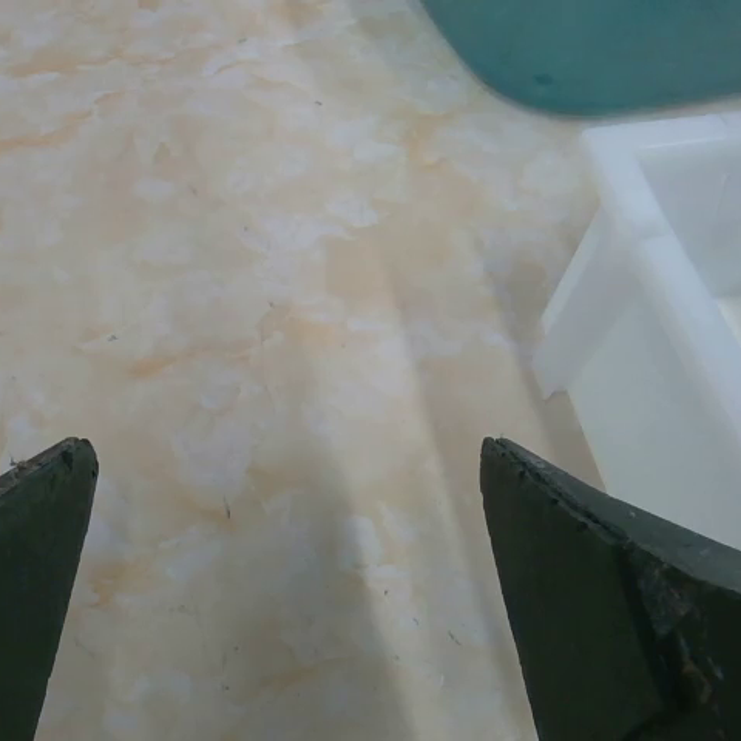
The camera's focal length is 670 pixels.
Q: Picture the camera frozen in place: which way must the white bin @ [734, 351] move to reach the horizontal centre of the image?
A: left
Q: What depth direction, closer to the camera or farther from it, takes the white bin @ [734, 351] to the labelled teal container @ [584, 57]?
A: farther
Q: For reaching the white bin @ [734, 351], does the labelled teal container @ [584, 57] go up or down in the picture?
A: down
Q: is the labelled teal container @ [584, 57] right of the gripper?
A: yep
